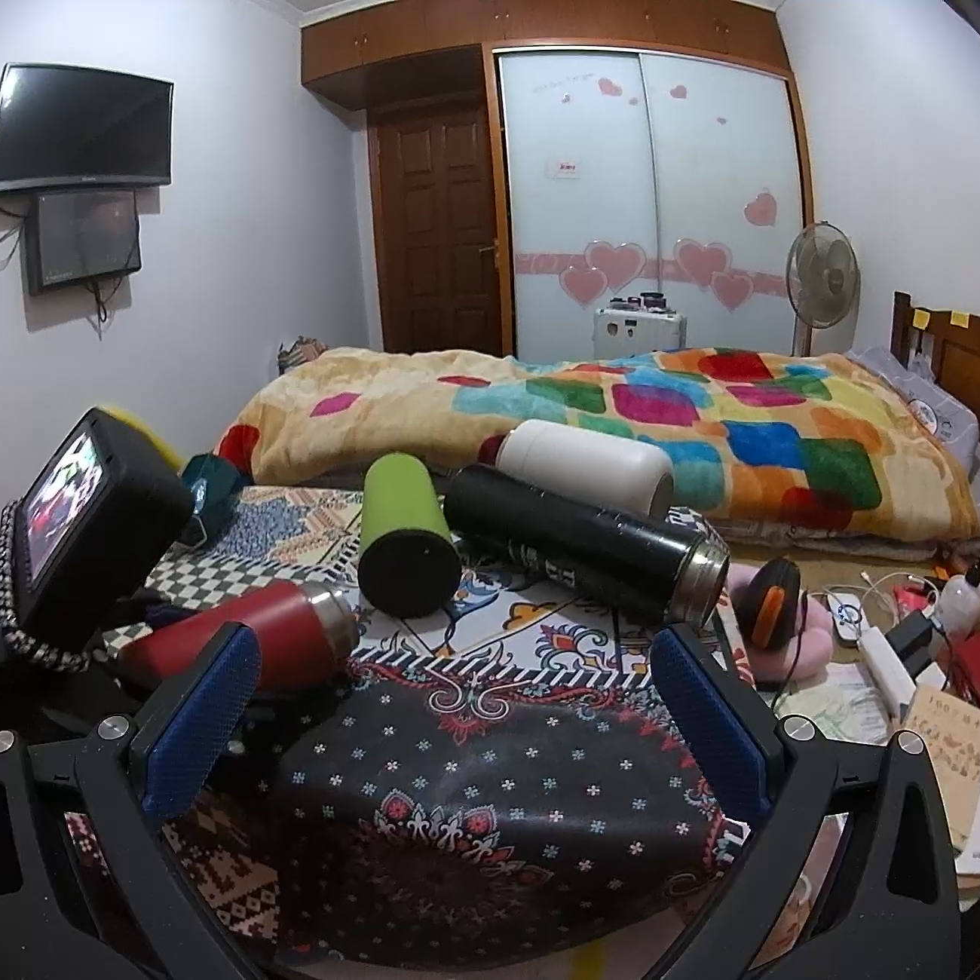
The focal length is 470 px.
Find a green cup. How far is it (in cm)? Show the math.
Location: (410, 566)
Opposite edges: (360, 535), (450, 535)
Apparent size = 450 - 360 = 90 px
Actual size: about 5.6 cm
Depth = focal length * actual size / apparent size = 470 * 5.6 / 90 = 29.2 cm
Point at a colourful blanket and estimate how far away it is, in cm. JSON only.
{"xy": [766, 437], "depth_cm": 66.1}
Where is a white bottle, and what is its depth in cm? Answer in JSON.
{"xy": [581, 464], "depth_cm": 33.5}
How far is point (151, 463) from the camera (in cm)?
12.0
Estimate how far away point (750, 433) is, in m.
0.672
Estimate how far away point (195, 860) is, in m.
0.200
